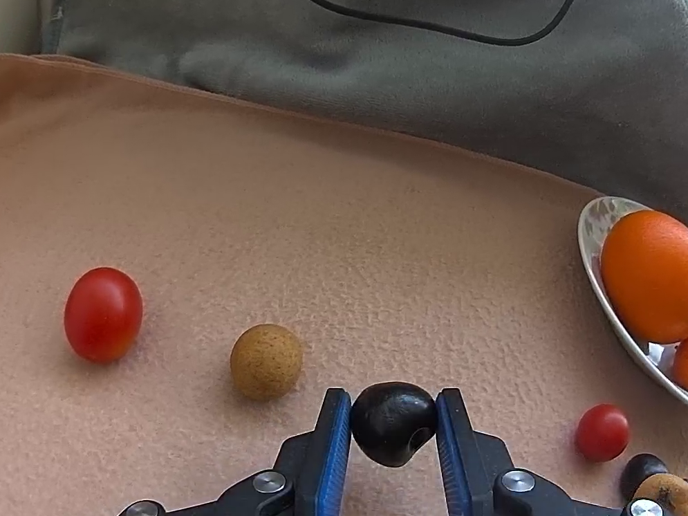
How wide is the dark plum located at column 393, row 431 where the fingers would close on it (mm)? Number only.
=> 24
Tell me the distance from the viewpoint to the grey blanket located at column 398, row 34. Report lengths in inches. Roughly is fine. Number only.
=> 8
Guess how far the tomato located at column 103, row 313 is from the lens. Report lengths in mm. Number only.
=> 116
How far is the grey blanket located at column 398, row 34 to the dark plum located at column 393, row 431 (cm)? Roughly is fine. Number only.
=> 21
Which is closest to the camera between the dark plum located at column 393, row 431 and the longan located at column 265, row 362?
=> dark plum
